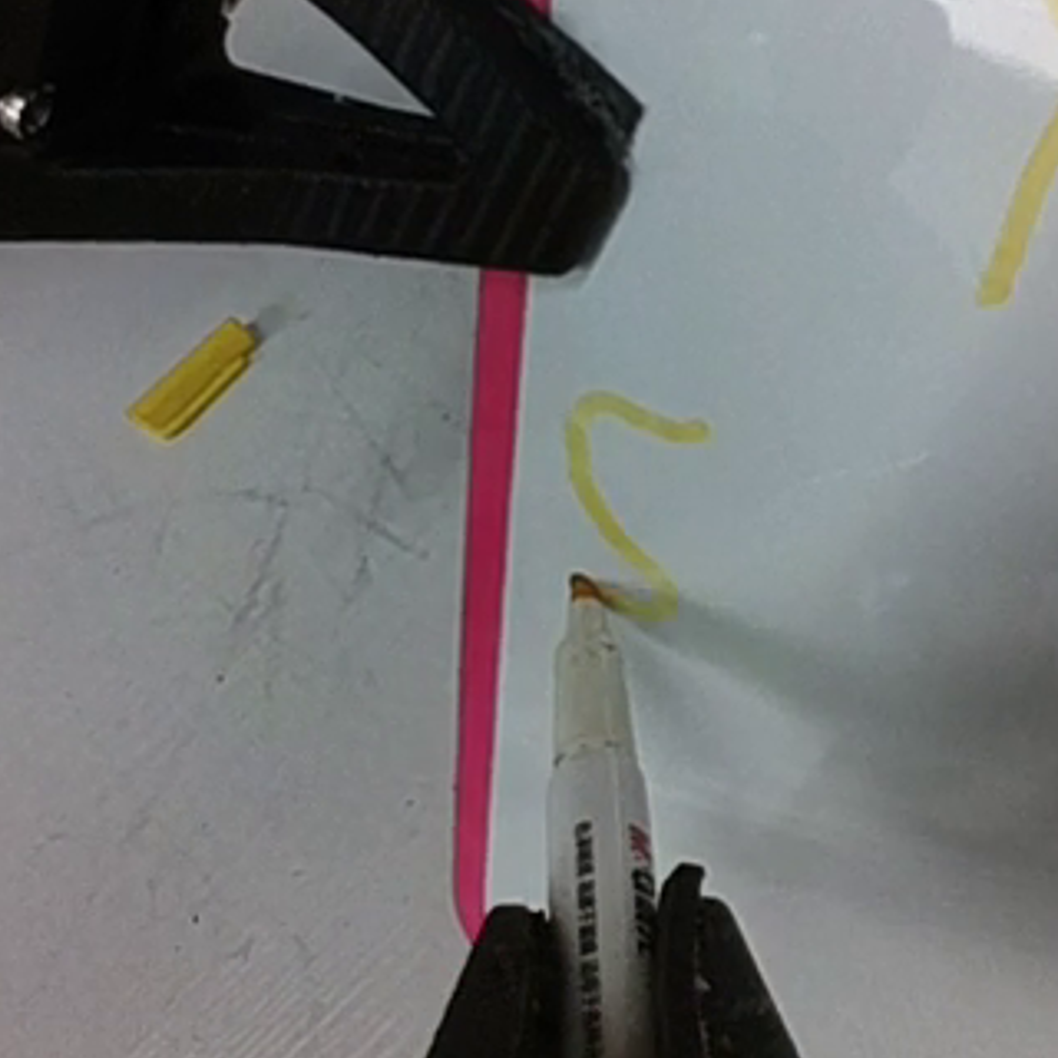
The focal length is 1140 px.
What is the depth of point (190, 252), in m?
0.35
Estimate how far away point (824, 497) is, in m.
0.12
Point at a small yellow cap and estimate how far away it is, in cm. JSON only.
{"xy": [196, 385], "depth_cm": 31.3}
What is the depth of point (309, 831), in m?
0.24
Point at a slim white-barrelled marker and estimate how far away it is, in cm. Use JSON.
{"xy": [596, 775], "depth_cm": 10.4}
